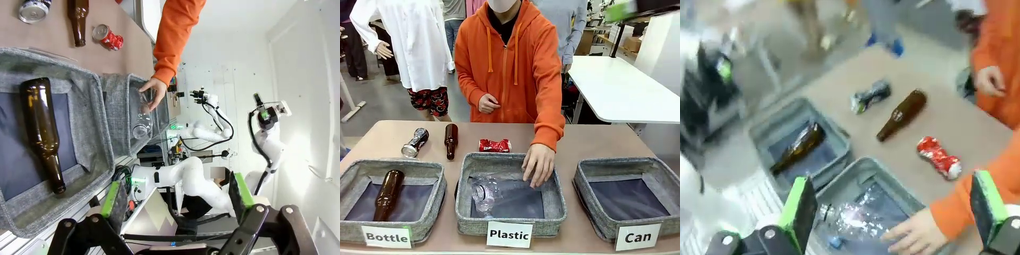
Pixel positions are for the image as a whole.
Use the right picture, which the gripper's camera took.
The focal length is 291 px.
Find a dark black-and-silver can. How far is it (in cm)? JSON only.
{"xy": [871, 95], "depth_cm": 88.7}
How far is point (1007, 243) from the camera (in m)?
0.09
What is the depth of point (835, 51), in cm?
260.5
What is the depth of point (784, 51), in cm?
275.5
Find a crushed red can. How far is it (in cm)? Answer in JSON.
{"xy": [940, 157], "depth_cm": 69.5}
